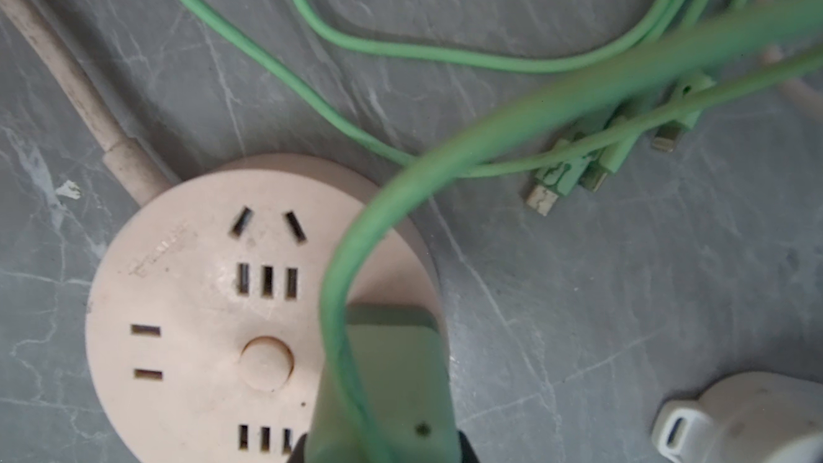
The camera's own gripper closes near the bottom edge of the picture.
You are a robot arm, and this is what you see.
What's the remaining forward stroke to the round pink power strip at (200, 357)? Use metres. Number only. 0.023
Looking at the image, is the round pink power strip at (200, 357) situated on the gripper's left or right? left
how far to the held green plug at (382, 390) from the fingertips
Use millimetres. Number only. 28
